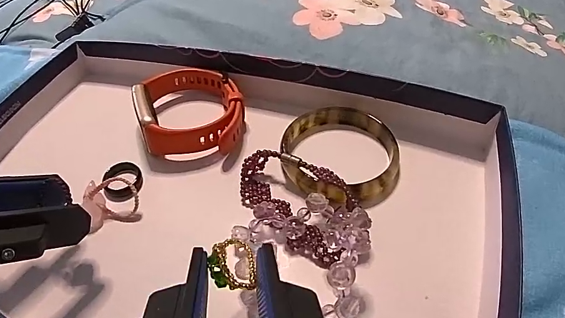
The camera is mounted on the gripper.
Tell me how wide the orange watch seen at (221, 134) is. (in centimeters) -> 5.8 cm
What depth would a depth sensor at the camera report for the orange watch seen at (221, 134), in centimeters? -> 19.5 cm
I want to know how far the tray seen at (440, 280) is from the camera. (in centimeters) -> 13.9 cm
